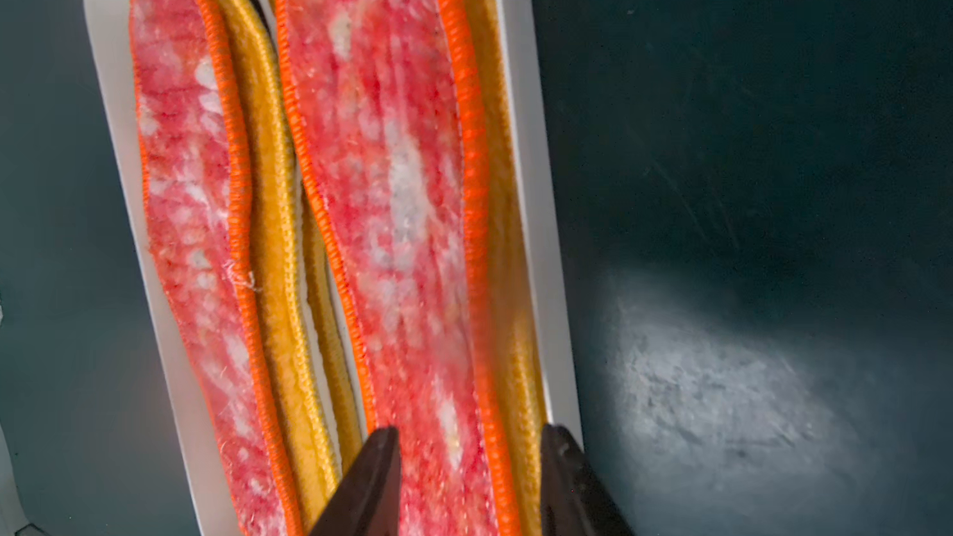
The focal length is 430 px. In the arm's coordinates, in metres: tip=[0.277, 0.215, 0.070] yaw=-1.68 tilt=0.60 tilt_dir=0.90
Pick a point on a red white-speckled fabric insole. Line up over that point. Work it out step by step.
Red white-speckled fabric insole: pixel (362, 33)
Spot straight below the gripper: (523, 397)
Gap right in the image ≈ -0.045 m
Gap up in the image ≈ 0.093 m
Image right, in the arm's axes = (cos(yaw), sin(yaw)) = (cos(-1.68), sin(-1.68)) = (-0.109, -0.994)
Image up, in the arm's axes = (-sin(yaw), cos(yaw)) = (0.994, -0.109)
Move = gap right * image right + gap up * image up = -0.045 * (-0.109, -0.994) + 0.093 * (0.994, -0.109) = (0.097, 0.035) m
Target = tip + move = (0.277, 0.215) + (0.097, 0.035) = (0.374, 0.250) m
Distance to move = sqrt(0.097^2 + 0.035^2) = 0.103 m
Already lined up (within 0.02 m)? 0.103 >= 0.02, so no
